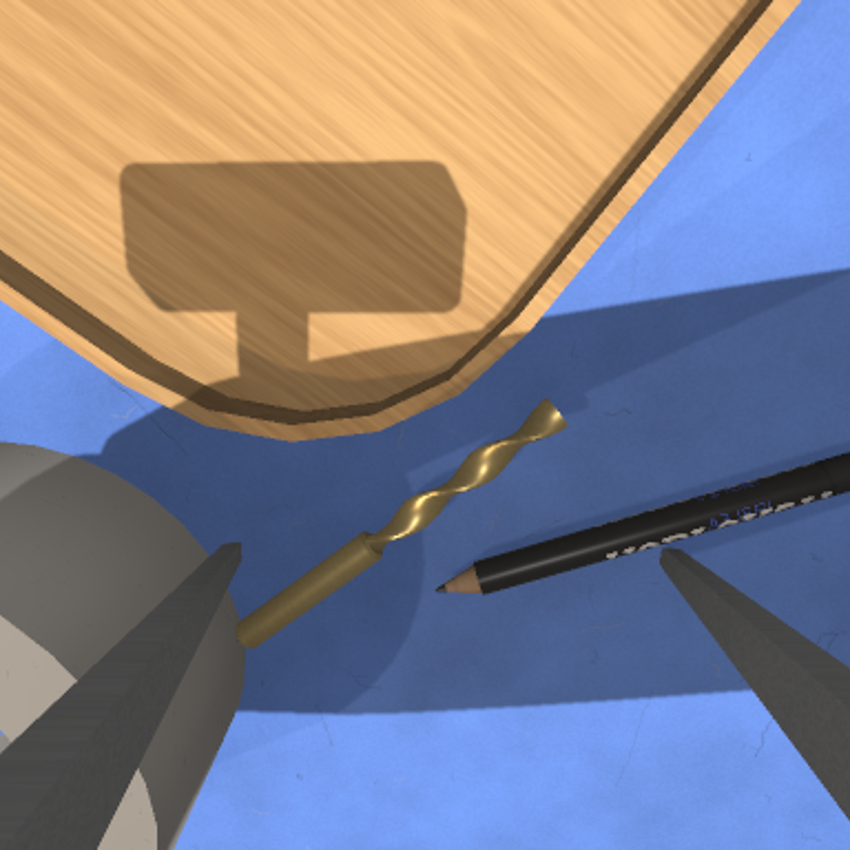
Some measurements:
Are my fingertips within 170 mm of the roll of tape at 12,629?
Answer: Yes.
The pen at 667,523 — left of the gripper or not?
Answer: No.
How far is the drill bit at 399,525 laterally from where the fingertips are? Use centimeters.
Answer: For the drill bit at 399,525: 1.3 cm to the left.
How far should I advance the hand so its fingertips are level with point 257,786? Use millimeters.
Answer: 9 mm forward.
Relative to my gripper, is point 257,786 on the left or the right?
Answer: Left.
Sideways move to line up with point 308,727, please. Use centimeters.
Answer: Something like 3.9 cm to the left.
